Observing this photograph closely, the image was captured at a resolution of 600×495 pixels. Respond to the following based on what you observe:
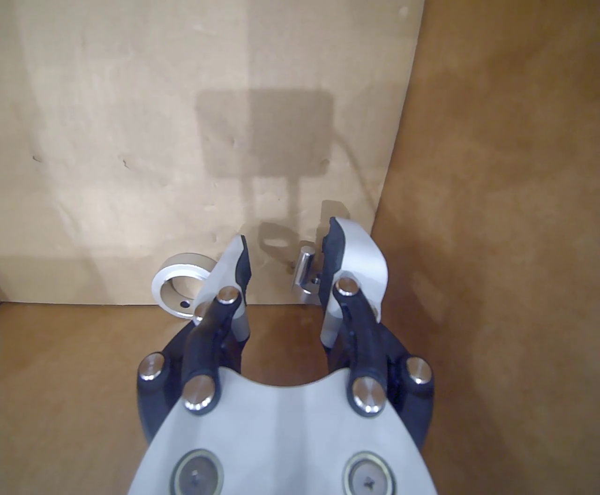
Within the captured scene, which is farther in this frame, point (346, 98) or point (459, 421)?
point (346, 98)

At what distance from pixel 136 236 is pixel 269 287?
0.302 ft

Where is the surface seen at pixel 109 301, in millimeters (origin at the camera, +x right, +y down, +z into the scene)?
(-134, 46, 161)

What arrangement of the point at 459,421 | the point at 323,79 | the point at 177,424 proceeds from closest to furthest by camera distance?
1. the point at 177,424
2. the point at 459,421
3. the point at 323,79

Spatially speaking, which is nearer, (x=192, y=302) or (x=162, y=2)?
(x=162, y=2)

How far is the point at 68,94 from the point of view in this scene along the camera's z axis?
98 millimetres

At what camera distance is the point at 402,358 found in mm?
68

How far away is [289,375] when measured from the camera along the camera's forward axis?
0.428ft

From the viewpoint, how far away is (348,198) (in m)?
0.135

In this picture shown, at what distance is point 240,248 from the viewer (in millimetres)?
111

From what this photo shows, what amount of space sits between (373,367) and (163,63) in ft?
0.481

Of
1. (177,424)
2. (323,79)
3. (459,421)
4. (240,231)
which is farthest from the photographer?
(240,231)

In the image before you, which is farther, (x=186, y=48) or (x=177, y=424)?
(x=186, y=48)

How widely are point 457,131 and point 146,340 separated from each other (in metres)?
0.201

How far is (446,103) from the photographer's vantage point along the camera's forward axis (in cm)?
8.6

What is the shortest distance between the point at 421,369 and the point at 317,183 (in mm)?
100

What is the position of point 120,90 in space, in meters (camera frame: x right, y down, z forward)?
(-0.080, -0.071, 0.100)

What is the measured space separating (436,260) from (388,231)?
1.58 inches

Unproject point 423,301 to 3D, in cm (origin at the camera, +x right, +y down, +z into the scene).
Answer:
(6.2, 2.9, 10.0)

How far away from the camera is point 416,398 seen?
2.37 inches

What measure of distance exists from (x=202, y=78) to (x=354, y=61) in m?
0.072

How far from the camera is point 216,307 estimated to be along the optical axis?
8.2cm

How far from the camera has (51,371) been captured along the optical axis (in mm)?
118
